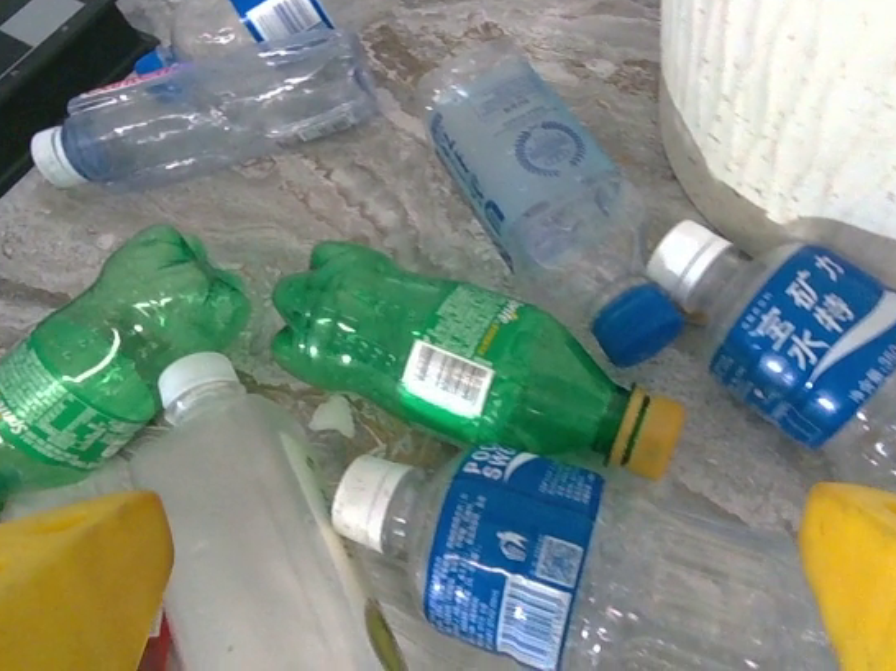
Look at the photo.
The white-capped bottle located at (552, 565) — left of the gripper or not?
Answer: No
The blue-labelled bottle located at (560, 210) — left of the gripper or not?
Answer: No
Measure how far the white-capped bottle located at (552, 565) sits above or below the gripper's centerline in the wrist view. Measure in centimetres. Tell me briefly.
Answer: Target offset 8.3 cm down.
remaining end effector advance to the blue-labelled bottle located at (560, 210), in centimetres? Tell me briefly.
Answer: 16.9 cm more.
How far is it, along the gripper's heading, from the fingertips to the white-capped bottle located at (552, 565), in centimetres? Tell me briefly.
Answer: Something like 6.3 cm.
